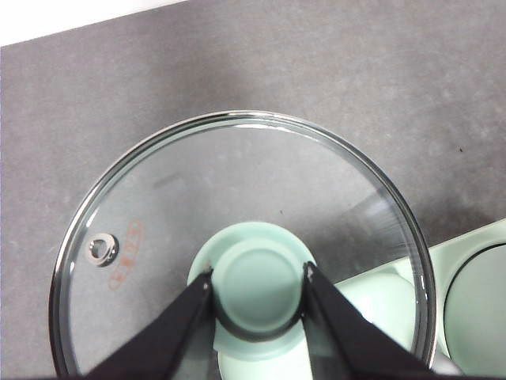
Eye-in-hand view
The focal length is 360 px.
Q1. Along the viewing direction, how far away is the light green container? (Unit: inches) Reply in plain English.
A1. It's 4.2 inches away.

